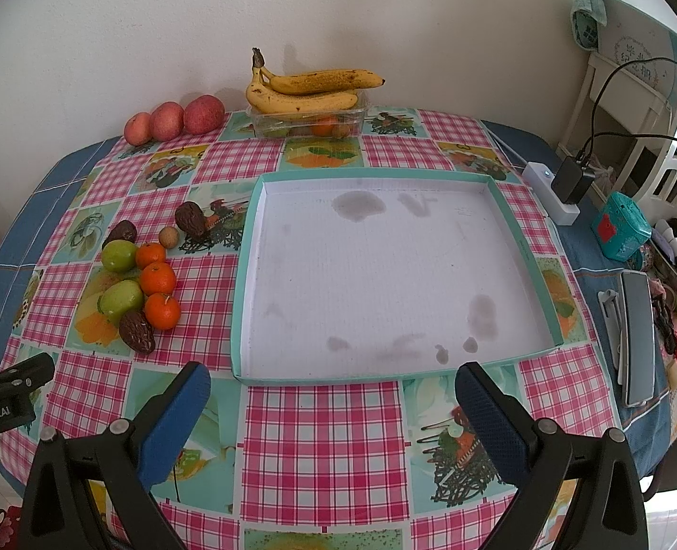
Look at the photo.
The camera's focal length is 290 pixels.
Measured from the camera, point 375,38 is 15.9 in away.
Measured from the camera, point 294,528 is 5.9 in away.
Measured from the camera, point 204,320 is 10.0 in away.
